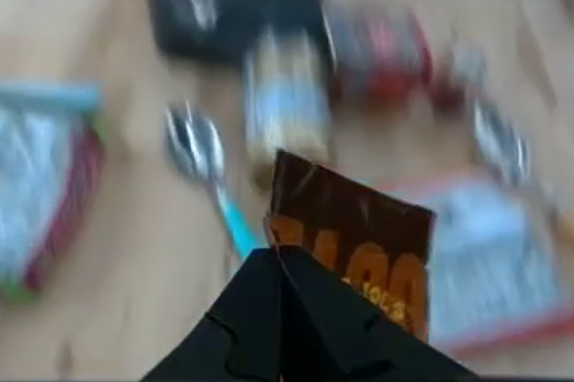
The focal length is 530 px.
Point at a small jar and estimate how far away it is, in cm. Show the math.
Location: (287, 100)
Edge pixels: (245, 109), (328, 105)
Span in the image = √((328 - 245)² + (109 - 105)²) = 83 px
Real span ≈ 5.5 cm
Distance from the camera = focal length · real span / span in the image = 530 · 5.5 / 83 = 35.1 cm
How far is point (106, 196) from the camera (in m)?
0.35
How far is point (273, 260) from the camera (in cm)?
9.8
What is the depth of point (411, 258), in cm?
12.5
